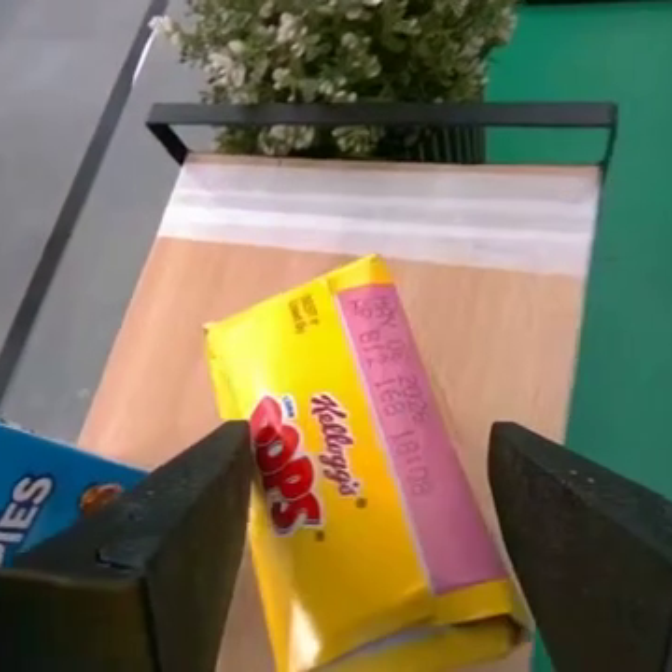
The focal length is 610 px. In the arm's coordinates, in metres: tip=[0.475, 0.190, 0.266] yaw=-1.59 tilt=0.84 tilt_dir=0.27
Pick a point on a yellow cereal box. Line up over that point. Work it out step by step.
Yellow cereal box: pixel (350, 458)
Where the gripper would land: (372, 447)
Offset right in the image ~ -0.002 m
Offset up in the image ~ -0.004 m
Image right, in the arm's axes = (cos(yaw), sin(yaw)) = (cos(-1.59), sin(-1.59)) = (-0.019, -1.000)
Image up, in the arm's axes = (-sin(yaw), cos(yaw)) = (1.000, -0.019)
Move = offset right * image right + offset up * image up = -0.002 * (-0.019, -1.000) + (-0.004) * (1.000, -0.019) = (-0.004, 0.002) m
New position = tip + move = (0.475, 0.190) + (-0.004, 0.002) = (0.471, 0.192) m
Length of the move = sqrt((-0.004)**2 + 0.002**2) = 0.004 m
Already lined up (within 0.02 m)? 0.004 < 0.02, so yes
